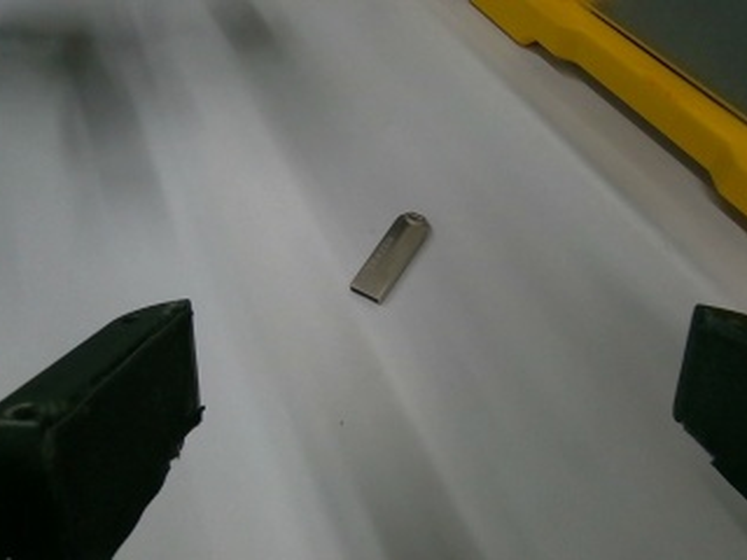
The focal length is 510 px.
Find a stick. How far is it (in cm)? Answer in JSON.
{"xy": [391, 255], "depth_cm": 18.4}
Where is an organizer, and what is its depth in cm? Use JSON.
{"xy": [731, 129], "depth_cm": 17.2}
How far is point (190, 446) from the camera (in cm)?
15.8
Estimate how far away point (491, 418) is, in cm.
15.4
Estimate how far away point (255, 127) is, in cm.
23.3
